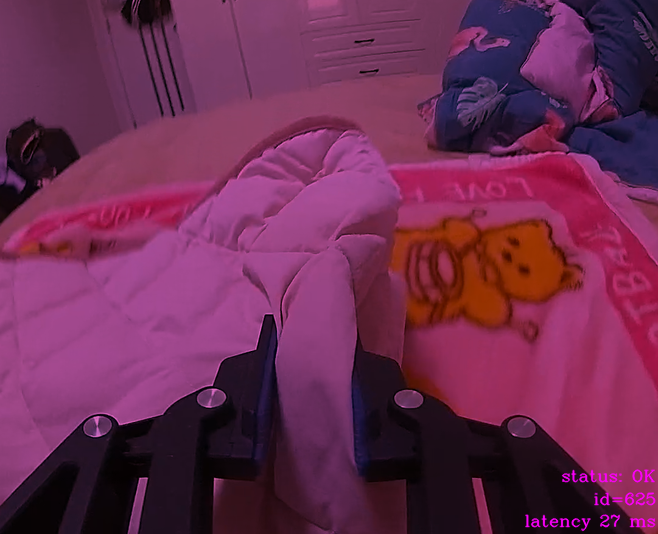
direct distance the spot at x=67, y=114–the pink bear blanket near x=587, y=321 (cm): 309
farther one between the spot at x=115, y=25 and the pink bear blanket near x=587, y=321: spot at x=115, y=25
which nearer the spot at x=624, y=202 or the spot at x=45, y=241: spot at x=624, y=202
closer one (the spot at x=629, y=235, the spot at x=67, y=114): spot at x=629, y=235
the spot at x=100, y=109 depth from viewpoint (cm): 254
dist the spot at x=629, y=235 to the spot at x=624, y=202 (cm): 7
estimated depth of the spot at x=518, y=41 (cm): 59
